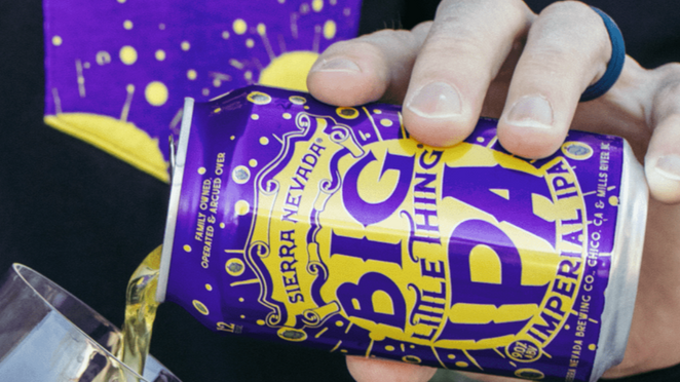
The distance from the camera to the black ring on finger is 49.5 centimetres.
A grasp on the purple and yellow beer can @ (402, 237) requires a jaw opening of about 6.6 centimetres.
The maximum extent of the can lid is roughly 5.5 centimetres.
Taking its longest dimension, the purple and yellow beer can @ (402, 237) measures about 12.5 centimetres.
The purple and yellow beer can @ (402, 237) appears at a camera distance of 46.0 centimetres.
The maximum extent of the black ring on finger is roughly 2.2 centimetres.
